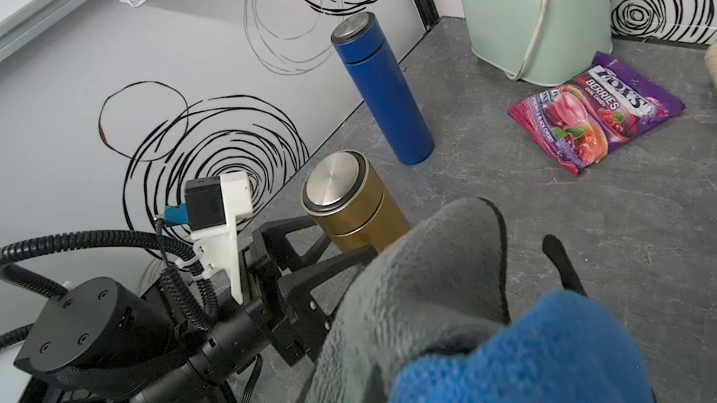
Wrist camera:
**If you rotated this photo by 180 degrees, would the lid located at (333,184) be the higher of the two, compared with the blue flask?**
yes

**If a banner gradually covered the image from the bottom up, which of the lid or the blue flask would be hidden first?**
the lid

